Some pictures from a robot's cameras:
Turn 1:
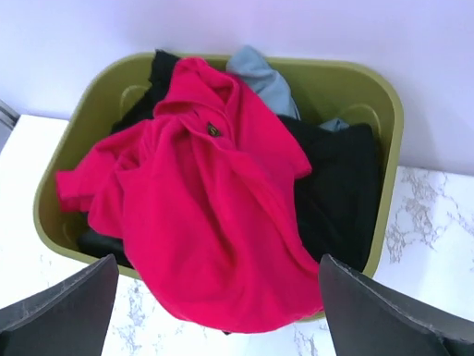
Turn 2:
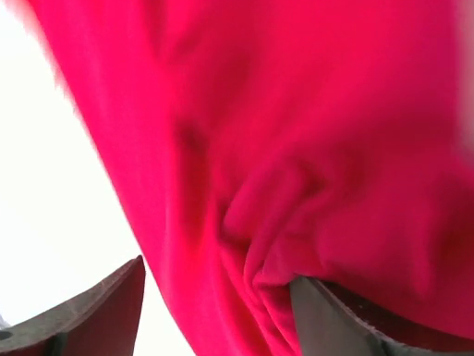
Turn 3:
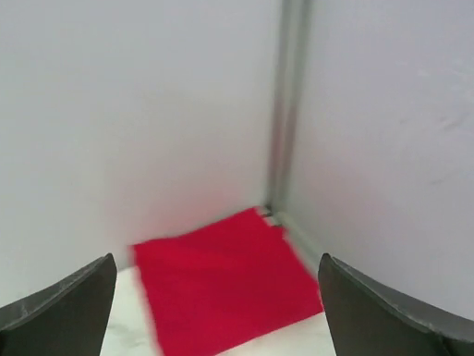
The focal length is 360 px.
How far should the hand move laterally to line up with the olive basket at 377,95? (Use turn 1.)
6.5 inches to the right
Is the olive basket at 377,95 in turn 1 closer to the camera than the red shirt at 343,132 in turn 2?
no
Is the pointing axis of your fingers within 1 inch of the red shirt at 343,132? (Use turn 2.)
no
